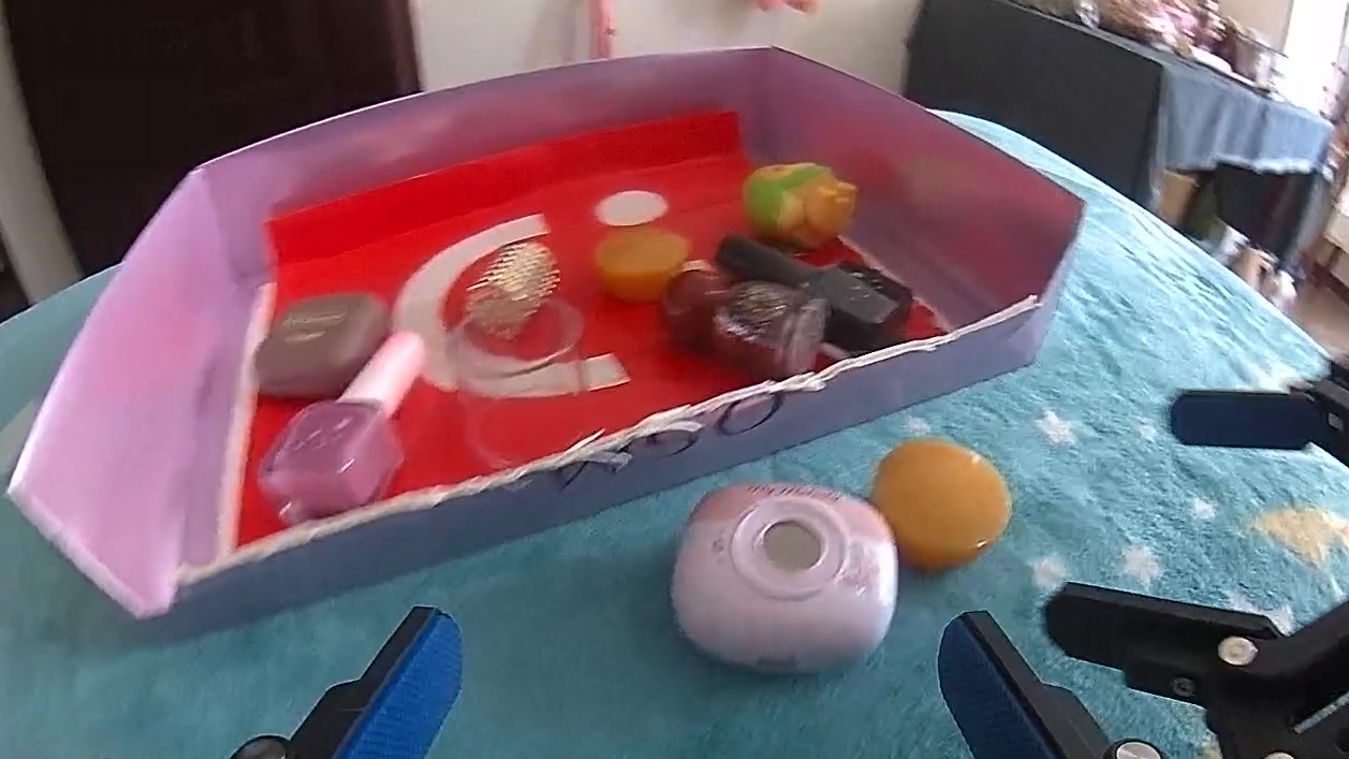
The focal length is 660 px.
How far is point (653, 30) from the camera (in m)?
1.11
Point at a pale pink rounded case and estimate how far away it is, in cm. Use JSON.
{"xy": [785, 585], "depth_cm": 13.5}
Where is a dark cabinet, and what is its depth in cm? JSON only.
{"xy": [1047, 75], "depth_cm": 100.0}
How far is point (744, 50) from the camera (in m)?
0.31
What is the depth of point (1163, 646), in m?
0.10
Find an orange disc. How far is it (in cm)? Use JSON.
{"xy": [940, 505], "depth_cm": 16.0}
